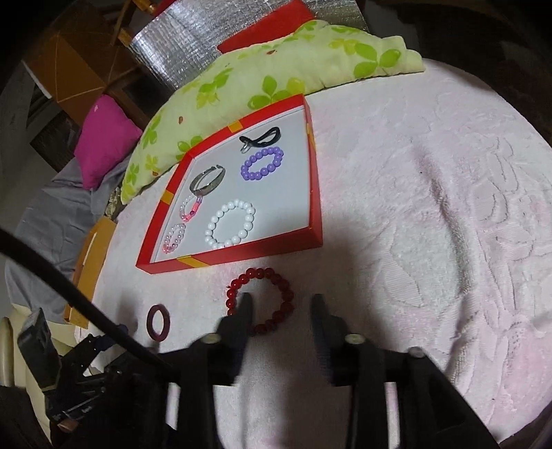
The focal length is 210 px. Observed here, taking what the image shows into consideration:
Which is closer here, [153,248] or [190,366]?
[190,366]

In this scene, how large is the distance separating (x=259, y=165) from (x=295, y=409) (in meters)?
0.27

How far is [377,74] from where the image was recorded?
0.28 meters

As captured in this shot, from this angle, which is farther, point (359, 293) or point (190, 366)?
point (359, 293)

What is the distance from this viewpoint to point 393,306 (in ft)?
0.42

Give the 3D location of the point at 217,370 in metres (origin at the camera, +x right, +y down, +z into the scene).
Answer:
(-0.025, 0.050, 0.071)

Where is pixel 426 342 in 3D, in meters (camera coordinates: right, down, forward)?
(0.097, 0.065, 0.105)

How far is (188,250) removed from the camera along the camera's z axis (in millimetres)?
255

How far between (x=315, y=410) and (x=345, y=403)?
2.3 cm

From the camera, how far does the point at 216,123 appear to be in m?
0.39

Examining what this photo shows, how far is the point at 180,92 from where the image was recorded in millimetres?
432

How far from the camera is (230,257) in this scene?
0.20 metres

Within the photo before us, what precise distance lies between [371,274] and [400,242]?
1.38 inches

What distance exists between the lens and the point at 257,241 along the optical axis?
0.17 metres

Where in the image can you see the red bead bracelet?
(260, 299)

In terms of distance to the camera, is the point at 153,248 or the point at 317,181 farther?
the point at 153,248

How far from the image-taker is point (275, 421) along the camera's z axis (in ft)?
0.40

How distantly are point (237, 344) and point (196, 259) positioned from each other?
15.1 centimetres
